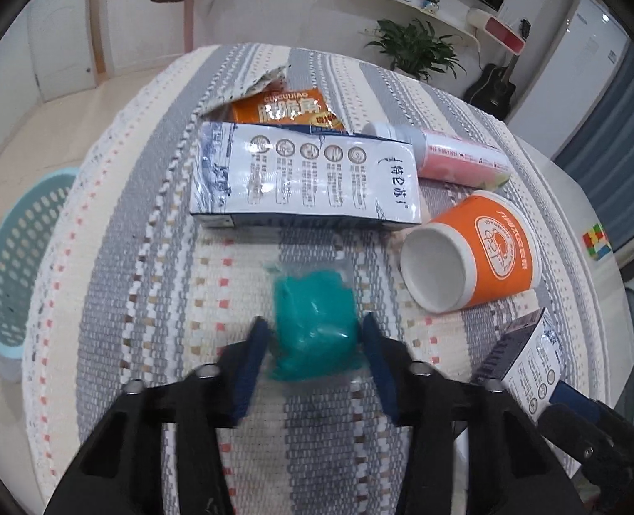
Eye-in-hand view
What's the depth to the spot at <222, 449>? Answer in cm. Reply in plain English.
In this image, the depth of the spot at <222, 449> is roughly 9 cm.
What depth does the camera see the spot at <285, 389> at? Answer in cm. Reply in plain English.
Along the camera's viewing axis, the spot at <285, 389> is 12 cm out.
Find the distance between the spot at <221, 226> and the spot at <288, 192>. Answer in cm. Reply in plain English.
Measured in 3D, the distance from the spot at <221, 226> to the spot at <288, 192> is 5 cm.
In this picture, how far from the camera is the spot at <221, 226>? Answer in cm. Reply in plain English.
The scene depth at the spot at <221, 226> is 14 cm.
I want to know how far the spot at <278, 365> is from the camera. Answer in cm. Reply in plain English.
The scene depth at the spot at <278, 365> is 11 cm.
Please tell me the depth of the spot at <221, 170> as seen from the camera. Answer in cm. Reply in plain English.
The range from the camera to the spot at <221, 170> is 12 cm.
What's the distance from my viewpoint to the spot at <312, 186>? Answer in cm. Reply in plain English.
The spot at <312, 186> sits 13 cm from the camera.
